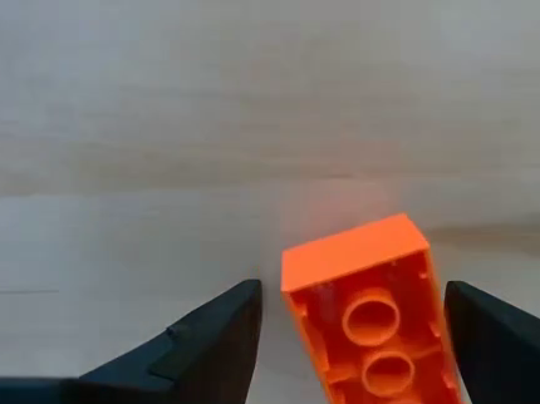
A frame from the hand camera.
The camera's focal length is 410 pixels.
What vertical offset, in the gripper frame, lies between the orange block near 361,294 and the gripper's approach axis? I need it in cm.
That's 1.2 cm up, gripper frame.

